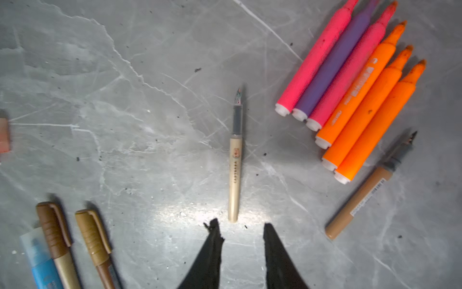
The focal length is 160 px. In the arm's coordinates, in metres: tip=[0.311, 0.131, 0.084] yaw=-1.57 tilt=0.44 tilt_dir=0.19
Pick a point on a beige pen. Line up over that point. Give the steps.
Beige pen: at (236, 136)
Where the gripper would land: (245, 190)
Gap right in the image: about -0.009 m
Gap up in the image: about 0.052 m
Image right, in the arm's axes = (cos(yaw), sin(yaw)) = (cos(-1.57), sin(-1.57)) = (0.001, -1.000)
Image up, in the arm's axes = (-sin(yaw), cos(yaw)) = (1.000, 0.001)
Move = gap right * image right + gap up * image up = -0.009 * (0.001, -1.000) + 0.052 * (1.000, 0.001) = (0.052, 0.009) m
Target = tip + move = (0.311, 0.131) + (0.052, 0.009) = (0.363, 0.140) m
Length of the move = sqrt(0.052^2 + 0.009^2) = 0.053 m
Lined up to begin with (within 0.02 m)? 0.053 >= 0.02, so no
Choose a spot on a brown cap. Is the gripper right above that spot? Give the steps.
Brown cap: at (53, 225)
Where the gripper would land: (245, 190)
Gap right in the image: about -0.207 m
Gap up in the image: about -0.039 m
Image right, in the arm's axes = (cos(yaw), sin(yaw)) = (cos(-1.57), sin(-1.57)) = (0.001, -1.000)
Image up, in the arm's axes = (-sin(yaw), cos(yaw)) = (1.000, 0.001)
Move = gap right * image right + gap up * image up = -0.207 * (0.001, -1.000) + (-0.039) * (1.000, 0.001) = (-0.039, 0.207) m
Target = tip + move = (0.311, 0.131) + (-0.039, 0.207) = (0.272, 0.338) m
Length of the move = sqrt((-0.039)^2 + 0.207^2) = 0.211 m
Lined up (within 0.02 m)? 0.211 >= 0.02, so no
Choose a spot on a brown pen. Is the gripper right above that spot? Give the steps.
Brown pen: at (89, 222)
Where the gripper would land: (245, 190)
Gap right in the image: about -0.166 m
Gap up in the image: about -0.034 m
Image right, in the arm's axes = (cos(yaw), sin(yaw)) = (cos(-1.57), sin(-1.57)) = (0.001, -1.000)
Image up, in the arm's axes = (-sin(yaw), cos(yaw)) = (1.000, 0.001)
Move = gap right * image right + gap up * image up = -0.166 * (0.001, -1.000) + (-0.034) * (1.000, 0.001) = (-0.034, 0.166) m
Target = tip + move = (0.311, 0.131) + (-0.034, 0.166) = (0.277, 0.297) m
Length of the move = sqrt((-0.034)^2 + 0.166^2) = 0.169 m
Lined up (within 0.02 m)? 0.169 >= 0.02, so no
